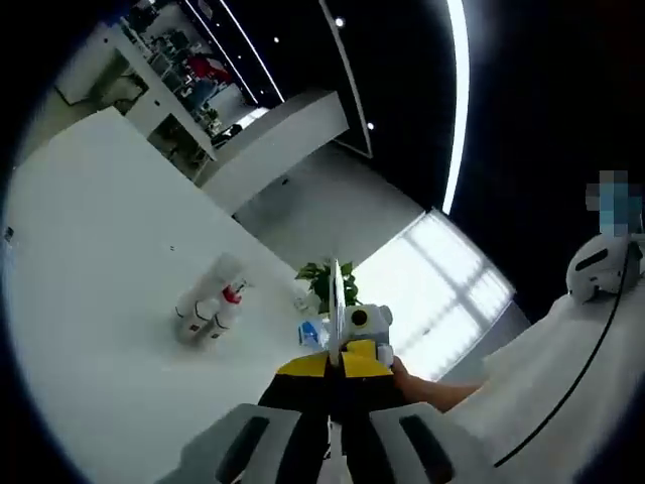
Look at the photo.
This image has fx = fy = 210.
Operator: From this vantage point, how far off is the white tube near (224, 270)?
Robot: It's about 30.4cm away.
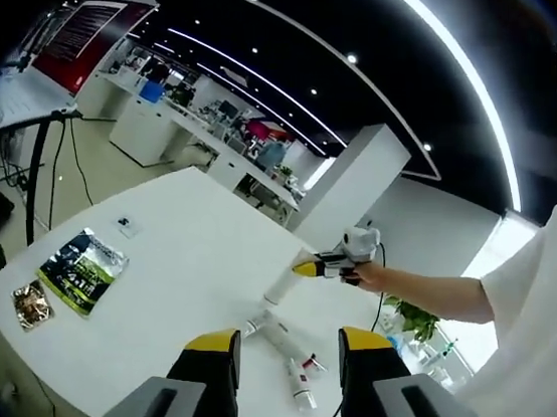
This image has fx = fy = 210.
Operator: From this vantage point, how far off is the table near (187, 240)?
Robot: It's about 50.9cm away.
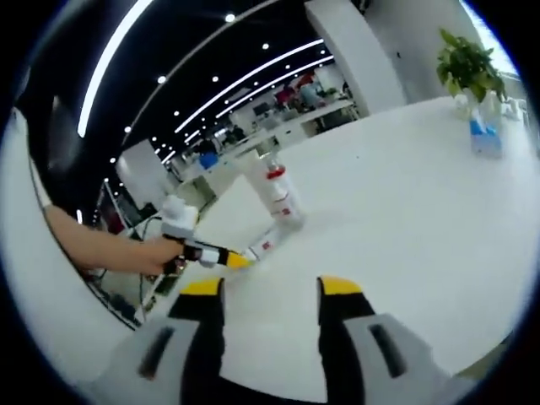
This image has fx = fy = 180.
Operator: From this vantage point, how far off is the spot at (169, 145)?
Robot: It's about 475.9cm away.
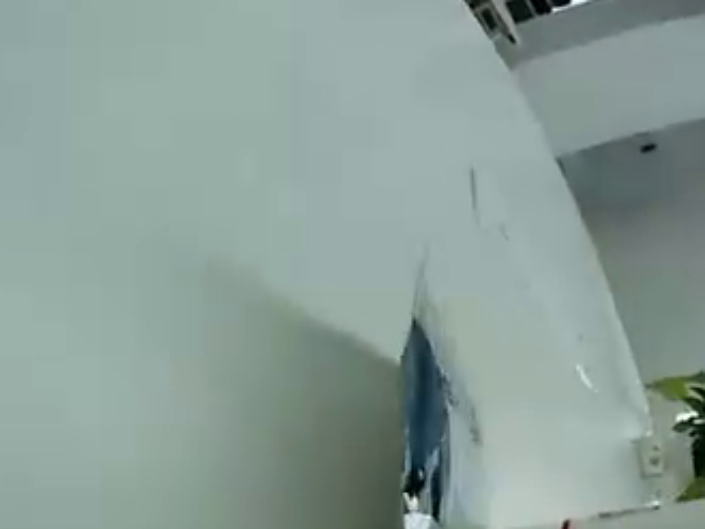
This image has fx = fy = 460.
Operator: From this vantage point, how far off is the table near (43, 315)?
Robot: It's about 7.2cm away.
